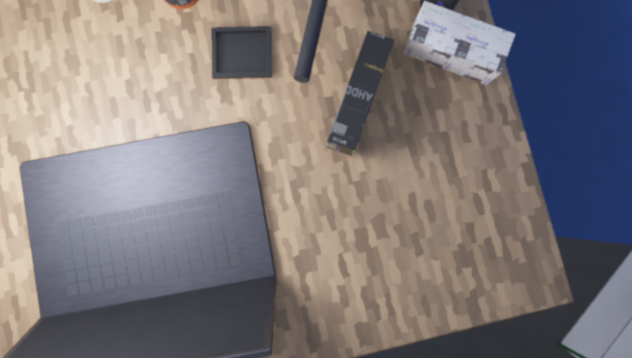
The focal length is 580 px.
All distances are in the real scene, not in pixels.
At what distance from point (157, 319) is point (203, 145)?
0.261 metres

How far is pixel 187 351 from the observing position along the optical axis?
680 mm

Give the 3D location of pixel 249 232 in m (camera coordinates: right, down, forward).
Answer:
(-0.099, 0.080, 0.868)

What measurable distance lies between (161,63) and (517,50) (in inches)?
41.65

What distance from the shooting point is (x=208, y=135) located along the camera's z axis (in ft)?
2.876

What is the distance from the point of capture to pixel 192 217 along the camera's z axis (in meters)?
0.869

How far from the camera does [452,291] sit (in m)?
0.873

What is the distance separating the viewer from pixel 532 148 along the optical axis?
5.438ft

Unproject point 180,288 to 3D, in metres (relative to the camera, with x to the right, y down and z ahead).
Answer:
(-0.202, 0.163, 0.865)

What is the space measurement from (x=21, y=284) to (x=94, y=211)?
15.7cm

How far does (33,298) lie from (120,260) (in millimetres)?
147

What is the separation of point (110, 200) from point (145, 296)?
0.501ft

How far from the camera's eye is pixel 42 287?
2.842 ft

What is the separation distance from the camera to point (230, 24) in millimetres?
898

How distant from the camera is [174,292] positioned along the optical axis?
864 millimetres

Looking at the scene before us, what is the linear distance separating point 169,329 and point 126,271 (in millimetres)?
163

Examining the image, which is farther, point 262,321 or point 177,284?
point 177,284

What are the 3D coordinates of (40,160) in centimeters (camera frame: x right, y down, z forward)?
(-42.0, -2.7, 87.6)

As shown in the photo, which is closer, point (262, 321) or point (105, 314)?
point (262, 321)

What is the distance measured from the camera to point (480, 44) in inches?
32.19
